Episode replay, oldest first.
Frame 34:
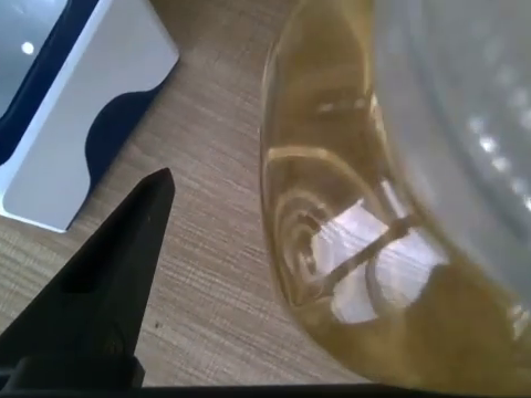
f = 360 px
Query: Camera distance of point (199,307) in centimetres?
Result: 19.6 cm
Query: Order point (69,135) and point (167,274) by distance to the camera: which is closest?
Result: Point (69,135)
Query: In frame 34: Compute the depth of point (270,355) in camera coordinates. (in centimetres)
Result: 19.0 cm
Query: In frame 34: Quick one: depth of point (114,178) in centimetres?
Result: 20.4 cm
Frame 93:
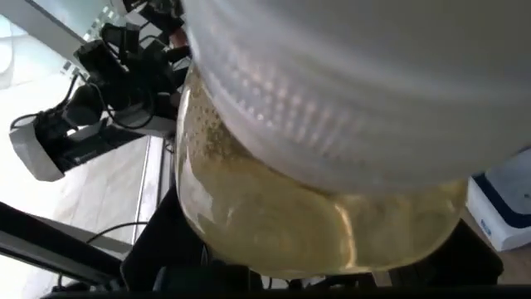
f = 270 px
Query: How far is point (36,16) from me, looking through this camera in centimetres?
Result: 231.5 cm
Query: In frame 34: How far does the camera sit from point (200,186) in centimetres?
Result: 20.3 cm
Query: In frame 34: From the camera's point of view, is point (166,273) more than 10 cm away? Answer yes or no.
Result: Yes
